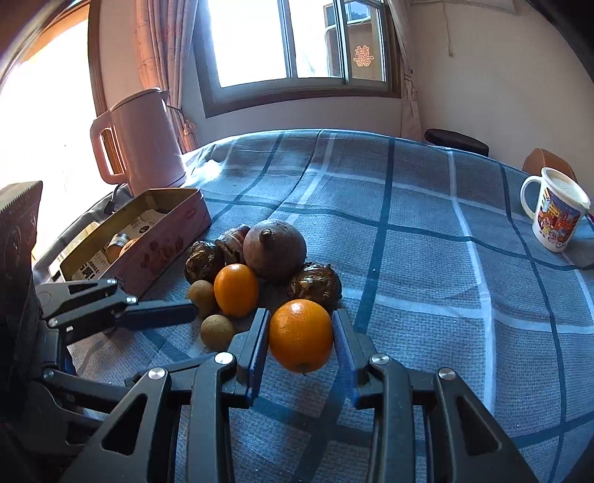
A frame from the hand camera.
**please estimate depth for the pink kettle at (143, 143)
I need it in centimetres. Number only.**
32.5

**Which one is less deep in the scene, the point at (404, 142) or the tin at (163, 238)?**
tin at (163, 238)

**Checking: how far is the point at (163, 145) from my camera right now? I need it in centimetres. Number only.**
35.5

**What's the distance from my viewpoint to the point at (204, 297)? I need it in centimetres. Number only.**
16.1

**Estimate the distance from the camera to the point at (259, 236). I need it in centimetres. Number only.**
16.1

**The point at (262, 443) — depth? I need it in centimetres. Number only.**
9.3

